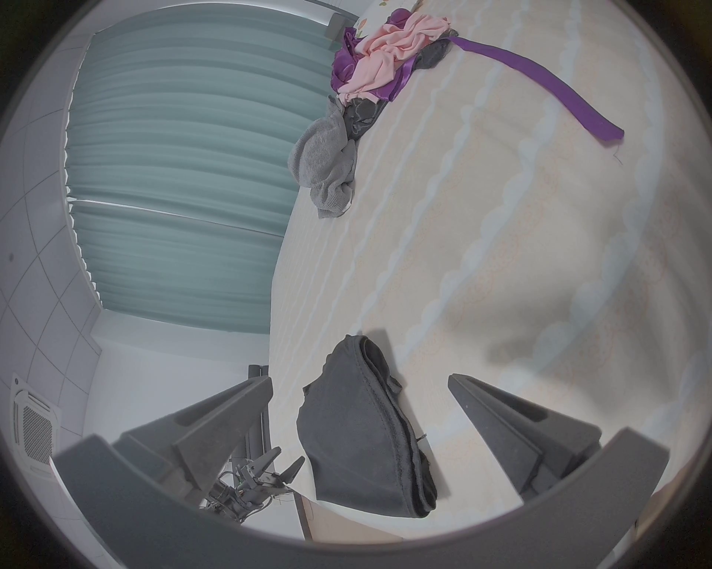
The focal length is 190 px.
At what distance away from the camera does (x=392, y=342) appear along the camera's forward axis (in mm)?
187

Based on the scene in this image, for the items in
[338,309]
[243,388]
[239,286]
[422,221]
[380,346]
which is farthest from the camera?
[239,286]

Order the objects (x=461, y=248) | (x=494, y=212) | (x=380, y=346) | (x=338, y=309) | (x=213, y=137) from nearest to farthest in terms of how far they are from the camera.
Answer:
(x=494, y=212), (x=461, y=248), (x=380, y=346), (x=338, y=309), (x=213, y=137)

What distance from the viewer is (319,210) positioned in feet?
1.304

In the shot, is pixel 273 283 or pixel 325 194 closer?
pixel 325 194

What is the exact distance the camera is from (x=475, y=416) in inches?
2.45

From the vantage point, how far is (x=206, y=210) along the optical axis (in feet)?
4.258

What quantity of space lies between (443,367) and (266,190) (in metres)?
1.683

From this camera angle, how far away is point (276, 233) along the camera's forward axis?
5.462 feet

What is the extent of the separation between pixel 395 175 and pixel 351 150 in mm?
200

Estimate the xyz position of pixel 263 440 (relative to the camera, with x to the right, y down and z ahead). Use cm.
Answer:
(-101.0, 172.5, 163.3)

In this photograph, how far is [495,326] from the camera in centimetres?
10.3

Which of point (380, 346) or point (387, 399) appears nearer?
point (387, 399)

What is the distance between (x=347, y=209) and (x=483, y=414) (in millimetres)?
350

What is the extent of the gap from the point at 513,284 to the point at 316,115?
162.5 centimetres

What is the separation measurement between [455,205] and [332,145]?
310mm

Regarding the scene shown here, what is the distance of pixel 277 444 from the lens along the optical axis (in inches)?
25.20

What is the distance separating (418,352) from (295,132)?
1604 millimetres

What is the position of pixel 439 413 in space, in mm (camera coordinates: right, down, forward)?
(65, 99, 124)

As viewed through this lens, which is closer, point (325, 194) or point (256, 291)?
point (325, 194)

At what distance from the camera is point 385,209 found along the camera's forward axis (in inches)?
9.15

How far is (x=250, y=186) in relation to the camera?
1311mm

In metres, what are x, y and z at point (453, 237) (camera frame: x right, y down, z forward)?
(0.079, -0.038, 0.142)
